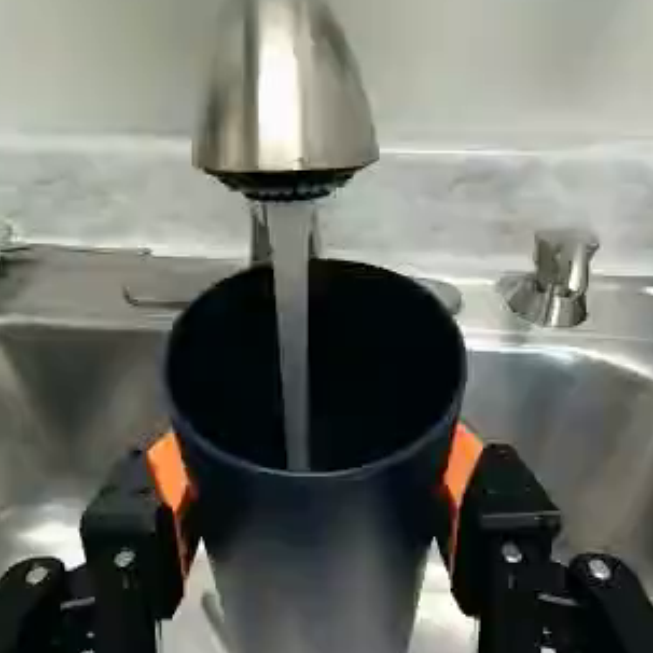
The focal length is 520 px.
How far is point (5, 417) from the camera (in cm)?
41.4
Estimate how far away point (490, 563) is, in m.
0.121
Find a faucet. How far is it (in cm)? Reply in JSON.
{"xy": [544, 296], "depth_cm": 37.6}
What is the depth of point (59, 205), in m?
0.473
